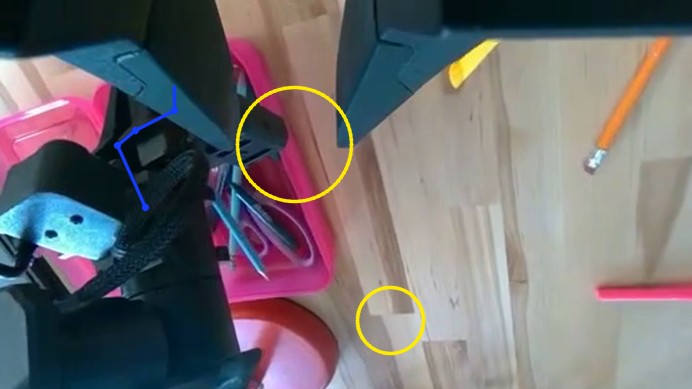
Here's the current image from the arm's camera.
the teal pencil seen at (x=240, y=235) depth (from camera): 0.366 metres
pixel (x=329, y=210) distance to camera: 0.367 metres
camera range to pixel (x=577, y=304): 0.368 metres
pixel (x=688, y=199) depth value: 0.306 metres
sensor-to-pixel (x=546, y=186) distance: 0.320 metres
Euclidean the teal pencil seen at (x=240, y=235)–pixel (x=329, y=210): 0.079 metres
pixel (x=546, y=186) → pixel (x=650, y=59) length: 0.100 metres
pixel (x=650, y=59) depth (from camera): 0.264 metres
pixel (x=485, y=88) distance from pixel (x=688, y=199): 0.163 metres
